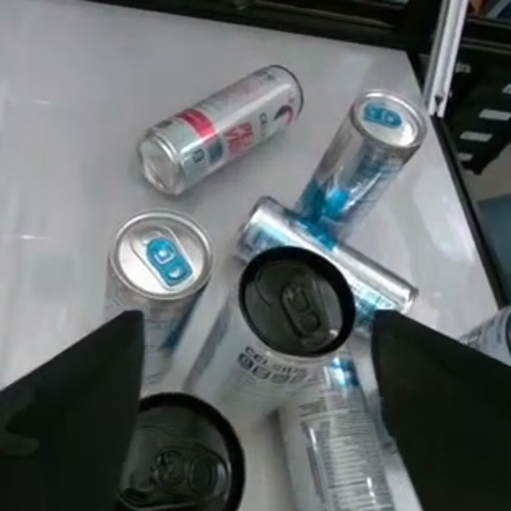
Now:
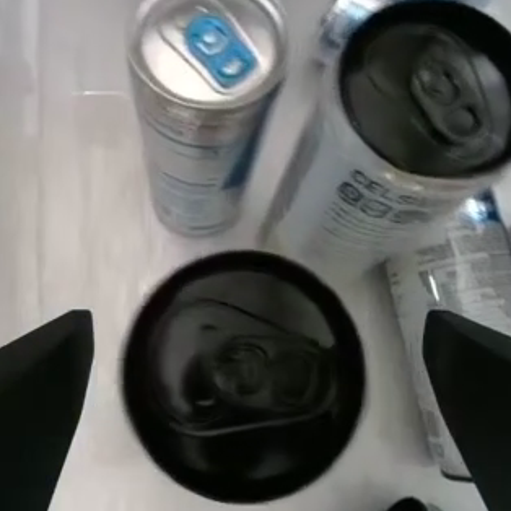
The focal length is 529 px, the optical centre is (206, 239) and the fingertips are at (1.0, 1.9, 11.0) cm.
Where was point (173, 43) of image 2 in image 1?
[138, 253]
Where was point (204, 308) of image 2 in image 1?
[146, 430]
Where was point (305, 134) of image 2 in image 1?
[220, 316]
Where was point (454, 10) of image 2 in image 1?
[311, 256]
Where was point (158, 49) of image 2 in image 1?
[129, 257]
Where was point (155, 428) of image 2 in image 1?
[116, 505]
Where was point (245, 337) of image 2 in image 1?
[171, 447]
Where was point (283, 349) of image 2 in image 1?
[195, 455]
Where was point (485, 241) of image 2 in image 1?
[347, 400]
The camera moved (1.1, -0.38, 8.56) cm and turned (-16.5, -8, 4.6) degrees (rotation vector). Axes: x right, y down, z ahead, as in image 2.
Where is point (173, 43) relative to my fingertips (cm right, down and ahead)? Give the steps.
Match in image 1: (138, 253)
Lens distortion: small
With the camera's turn undone = (138, 253) rotated by (16.5, 8, -4.6) degrees = (207, 100)
Shift in y = 100 - 43 = 57 px
Pixels from centre = 100 - 239 = -139 px
Depth = (focal length * move down - pixels from centre * move ahead) / shift = (529 * (-0.38) - (-139) * 8.56) / 57 = (-201.02 - (-1189.84)) / 57 = 988.82 / 57 = 17.3 cm
Right of the camera = (x - centre x) * depth / focal length = (173 - 206) * 17.3 / 529 = -1.1 cm
Down from the camera = (y - centre y) * depth / focal length = (43 - 239) * 17.3 / 529 = -6.4 cm
Offset = (right, down, depth) - fingertips = (-1.1, -6.4, 17.3) - (1.0, 1.9, 11.0) = (-2.1, -8.3, 6.3) cm
Would the fingertips close on that exact spot? no
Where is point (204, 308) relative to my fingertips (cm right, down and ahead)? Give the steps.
Match in image 1: (146, 430)
Lens distortion: small
With the camera's turn undone = (146, 430) rotated by (16.5, 8, -4.6) degrees = (230, 270)
Shift in y = 270 - 308 = -38 px
Pixels from centre = 270 - 239 = 31 px
Depth = (focal length * move down - pixels from centre * move ahead) / shift = (529 * (-0.38) - 31 * 8.56) / (-38) = (-201.02 - 265.36) / (-38) = -466.38 / (-38) = 12.3 cm
Right of the camera = (x - centre x) * depth / focal length = (204 - 206) * 12.3 / 529 = 0.0 cm
Down from the camera = (y - centre y) * depth / focal length = (308 - 239) * 12.3 / 529 = 1.6 cm
Offset = (right, down, depth) - fingertips = (0.0, 1.6, 12.3) - (1.0, 1.9, 11.0) = (-1.0, -0.3, 1.3) cm
Would the fingertips close on that exact spot? maybe
